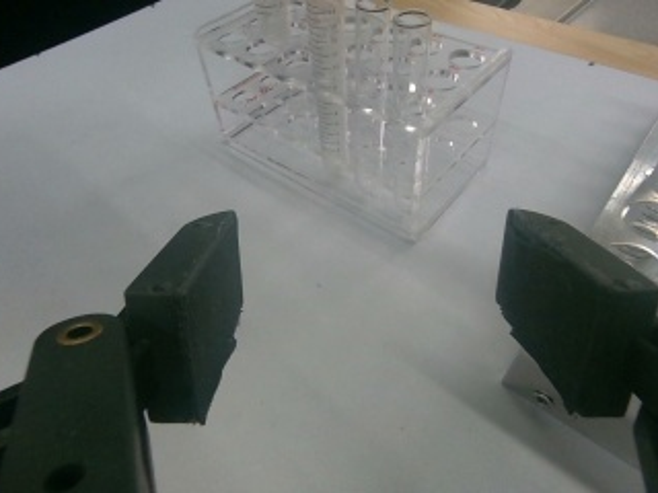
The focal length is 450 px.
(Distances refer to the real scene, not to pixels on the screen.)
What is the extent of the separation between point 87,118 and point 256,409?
0.266 meters

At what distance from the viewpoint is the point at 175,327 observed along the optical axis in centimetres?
7.2

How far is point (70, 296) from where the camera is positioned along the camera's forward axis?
228mm

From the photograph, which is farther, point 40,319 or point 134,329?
point 40,319

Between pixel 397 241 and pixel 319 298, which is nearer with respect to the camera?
pixel 319 298

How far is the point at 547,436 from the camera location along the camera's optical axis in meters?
0.169

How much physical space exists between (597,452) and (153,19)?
19.23 inches

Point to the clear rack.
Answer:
(356,114)

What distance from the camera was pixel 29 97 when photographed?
35.5 centimetres

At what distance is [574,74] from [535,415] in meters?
0.269

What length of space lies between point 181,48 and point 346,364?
0.333 meters

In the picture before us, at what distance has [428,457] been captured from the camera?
6.62 inches

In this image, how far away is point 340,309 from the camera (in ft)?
0.700

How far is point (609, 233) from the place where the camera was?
13.9cm

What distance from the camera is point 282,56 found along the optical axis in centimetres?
22.6

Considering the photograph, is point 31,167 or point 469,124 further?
point 31,167

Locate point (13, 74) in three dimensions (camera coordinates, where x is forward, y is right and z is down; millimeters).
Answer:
(381, -267, -146)

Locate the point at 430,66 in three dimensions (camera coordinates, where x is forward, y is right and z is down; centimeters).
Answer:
(21.6, 5.0, -8.8)
